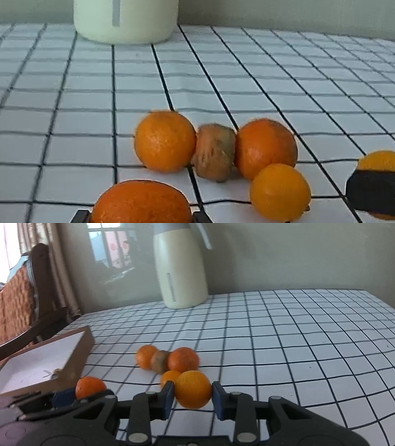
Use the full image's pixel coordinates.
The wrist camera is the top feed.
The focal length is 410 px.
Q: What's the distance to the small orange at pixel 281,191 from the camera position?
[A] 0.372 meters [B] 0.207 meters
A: B
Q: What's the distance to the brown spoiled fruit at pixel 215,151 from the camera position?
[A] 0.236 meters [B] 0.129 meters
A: A
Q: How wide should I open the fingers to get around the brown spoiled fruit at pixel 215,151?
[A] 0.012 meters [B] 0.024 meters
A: B
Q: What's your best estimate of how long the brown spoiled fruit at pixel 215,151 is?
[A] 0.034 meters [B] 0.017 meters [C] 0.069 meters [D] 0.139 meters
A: A
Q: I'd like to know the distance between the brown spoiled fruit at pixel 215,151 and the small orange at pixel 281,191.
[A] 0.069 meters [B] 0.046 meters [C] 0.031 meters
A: B
